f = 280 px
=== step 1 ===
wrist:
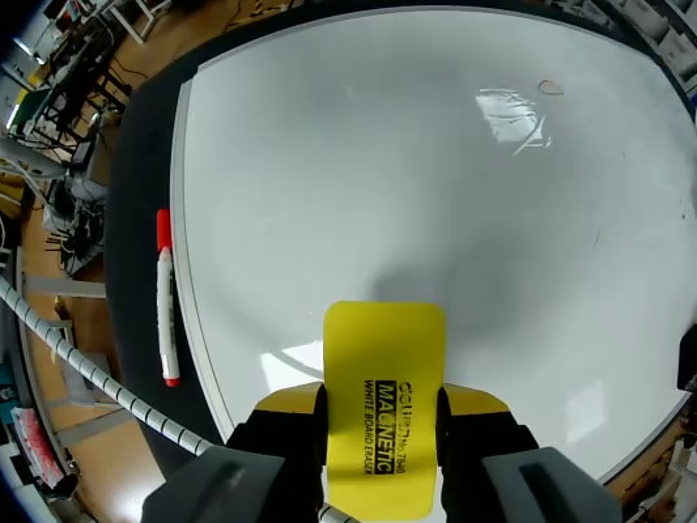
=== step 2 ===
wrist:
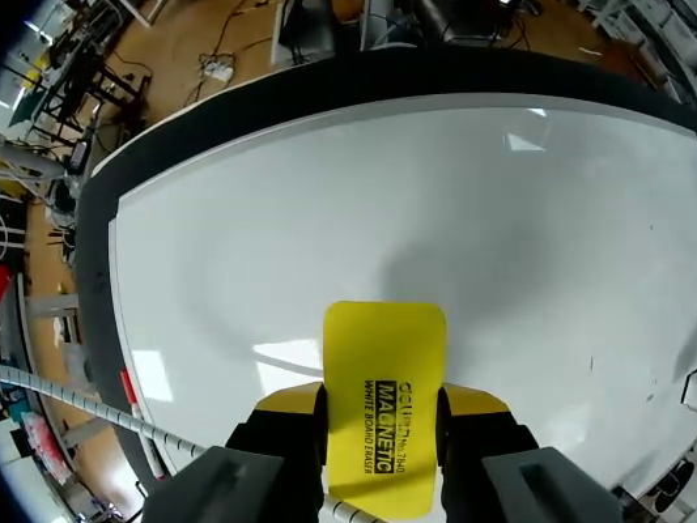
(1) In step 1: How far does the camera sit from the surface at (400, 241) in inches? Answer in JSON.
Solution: {"value_in": 7.1}
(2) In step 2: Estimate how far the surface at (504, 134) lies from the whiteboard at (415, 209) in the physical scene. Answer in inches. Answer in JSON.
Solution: {"value_in": 3.9}
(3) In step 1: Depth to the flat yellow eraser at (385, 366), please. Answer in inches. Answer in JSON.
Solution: {"value_in": 3.7}
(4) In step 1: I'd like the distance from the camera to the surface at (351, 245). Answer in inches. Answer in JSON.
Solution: {"value_in": 7.2}
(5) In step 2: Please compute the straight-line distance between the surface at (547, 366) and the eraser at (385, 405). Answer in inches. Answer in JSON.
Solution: {"value_in": 6.2}
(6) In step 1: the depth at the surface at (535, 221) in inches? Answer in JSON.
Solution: {"value_in": 6.7}
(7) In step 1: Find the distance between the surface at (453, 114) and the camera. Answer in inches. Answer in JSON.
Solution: {"value_in": 7.4}
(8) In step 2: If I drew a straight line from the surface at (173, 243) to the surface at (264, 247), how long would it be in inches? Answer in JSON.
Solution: {"value_in": 3.8}
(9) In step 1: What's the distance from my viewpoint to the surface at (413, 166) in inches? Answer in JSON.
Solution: {"value_in": 7.3}
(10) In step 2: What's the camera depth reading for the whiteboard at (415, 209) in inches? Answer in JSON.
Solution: {"value_in": 7.2}
